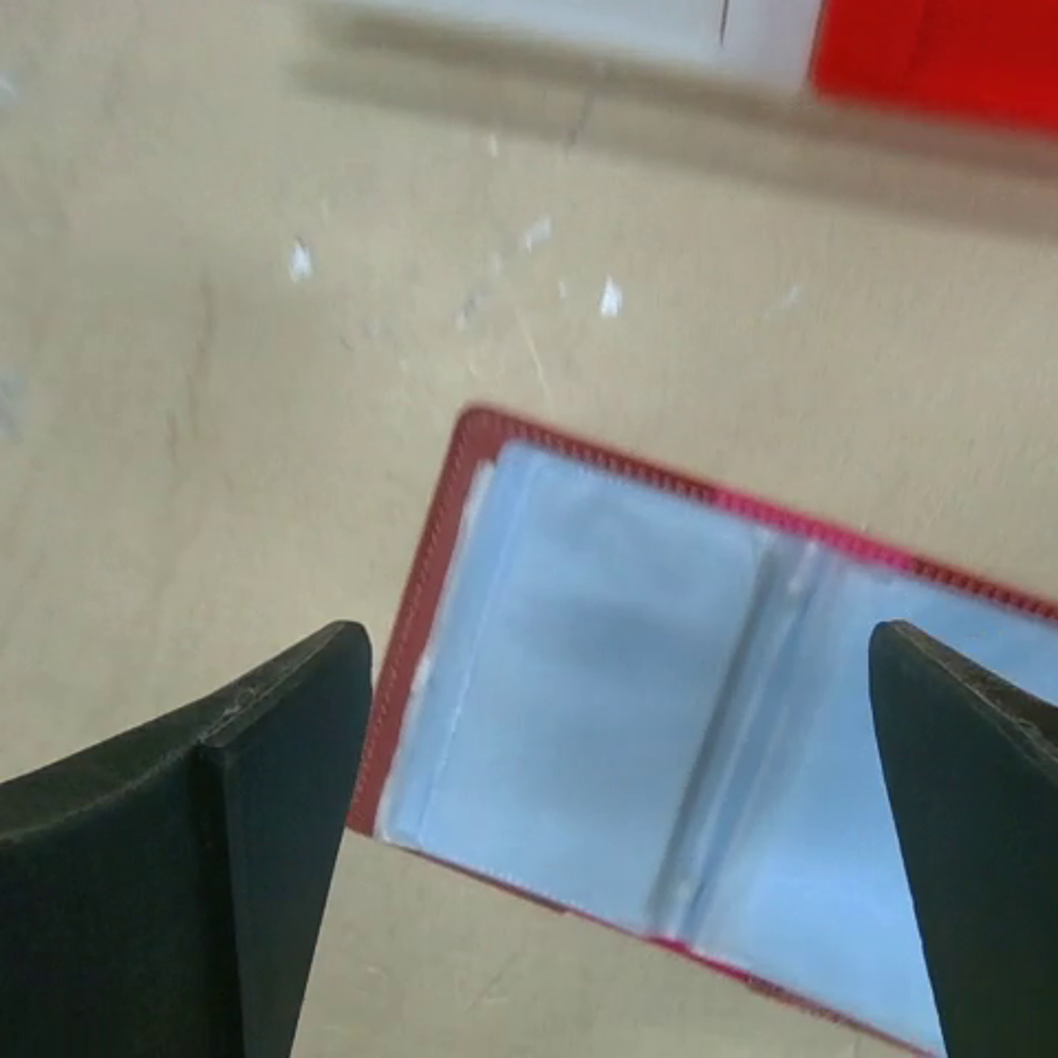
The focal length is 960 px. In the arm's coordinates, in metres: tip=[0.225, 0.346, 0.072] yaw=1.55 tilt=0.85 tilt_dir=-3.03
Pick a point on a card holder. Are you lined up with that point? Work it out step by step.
Card holder: pixel (627, 765)
Going straight down, the gripper lands at: (662, 598)
Gap right in the image ~ -0.008 m
Gap up in the image ~ -0.037 m
Image right, in the arm's axes = (cos(yaw), sin(yaw)) = (cos(1.55), sin(1.55)) = (0.021, 1.000)
Image up, in the arm's axes = (-sin(yaw), cos(yaw)) = (-1.000, 0.021)
Move = gap right * image right + gap up * image up = -0.008 * (0.021, 1.000) + (-0.037) * (-1.000, 0.021) = (0.037, -0.009) m
New position = tip + move = (0.225, 0.346) + (0.037, -0.009) = (0.262, 0.337) m
Length of the move = sqrt(0.037**2 + (-0.009)**2) = 0.038 m
Lined up (within 0.02 m)? 0.038 >= 0.02, so no
